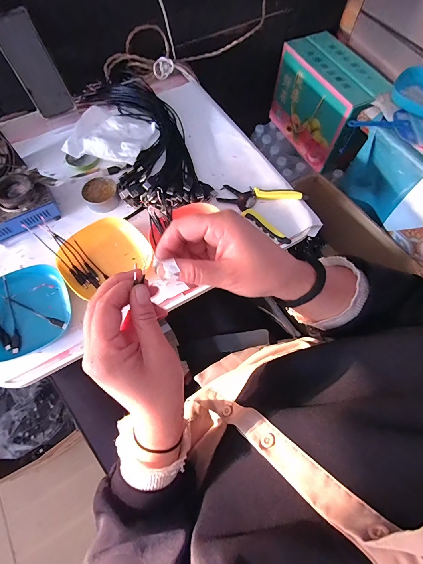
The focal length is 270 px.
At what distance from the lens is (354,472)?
18.7 centimetres

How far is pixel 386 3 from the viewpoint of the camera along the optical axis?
0.68 m

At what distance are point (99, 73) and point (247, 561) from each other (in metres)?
0.85

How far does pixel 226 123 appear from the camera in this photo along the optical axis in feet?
2.01

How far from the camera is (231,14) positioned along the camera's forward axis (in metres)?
0.66

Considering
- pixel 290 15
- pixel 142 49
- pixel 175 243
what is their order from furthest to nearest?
pixel 290 15 > pixel 142 49 > pixel 175 243

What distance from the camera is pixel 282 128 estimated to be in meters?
0.97

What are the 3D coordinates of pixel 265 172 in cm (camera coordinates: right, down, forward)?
(10.8, -22.2, 55.0)

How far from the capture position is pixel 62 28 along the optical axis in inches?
21.77

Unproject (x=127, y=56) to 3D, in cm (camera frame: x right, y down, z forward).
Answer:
(-19.1, -51.6, 62.2)

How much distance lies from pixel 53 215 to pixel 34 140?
22.1 centimetres

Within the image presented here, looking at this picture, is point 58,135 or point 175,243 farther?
point 58,135

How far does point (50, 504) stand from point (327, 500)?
965mm

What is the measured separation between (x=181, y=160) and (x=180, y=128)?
9.9 centimetres

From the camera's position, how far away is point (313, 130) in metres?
0.84

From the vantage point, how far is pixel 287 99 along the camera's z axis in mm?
893

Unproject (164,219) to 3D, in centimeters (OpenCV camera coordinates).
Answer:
(-8.1, -10.7, 47.1)

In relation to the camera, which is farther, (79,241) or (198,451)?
(79,241)

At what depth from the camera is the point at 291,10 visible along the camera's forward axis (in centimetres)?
74.8

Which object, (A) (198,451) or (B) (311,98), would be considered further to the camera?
(B) (311,98)

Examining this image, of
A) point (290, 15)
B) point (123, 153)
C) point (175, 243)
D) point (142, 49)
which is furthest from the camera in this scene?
point (290, 15)

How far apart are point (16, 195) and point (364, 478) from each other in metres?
0.60
